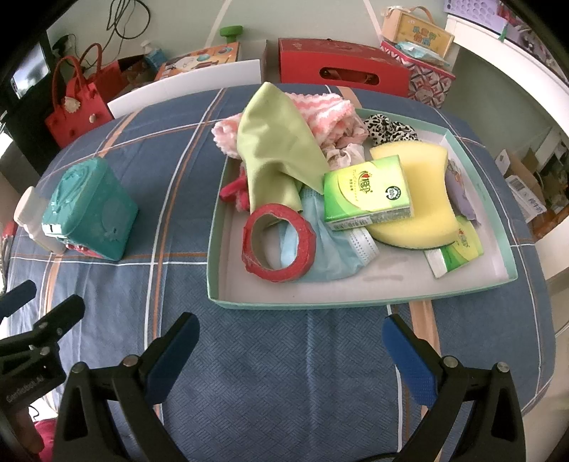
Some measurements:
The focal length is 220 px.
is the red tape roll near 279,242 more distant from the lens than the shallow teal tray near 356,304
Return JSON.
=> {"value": true}
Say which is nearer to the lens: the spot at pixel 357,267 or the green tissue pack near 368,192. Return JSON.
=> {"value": "green tissue pack near 368,192"}
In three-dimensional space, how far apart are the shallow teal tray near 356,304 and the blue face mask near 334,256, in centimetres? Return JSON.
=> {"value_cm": 3.8}
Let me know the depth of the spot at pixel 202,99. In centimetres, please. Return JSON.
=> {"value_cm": 30.7}
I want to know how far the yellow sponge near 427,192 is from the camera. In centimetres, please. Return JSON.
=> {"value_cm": 14.0}
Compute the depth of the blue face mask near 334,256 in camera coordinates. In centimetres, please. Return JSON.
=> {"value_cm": 15.8}
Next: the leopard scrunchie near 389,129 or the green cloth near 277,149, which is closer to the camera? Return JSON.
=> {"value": "green cloth"}
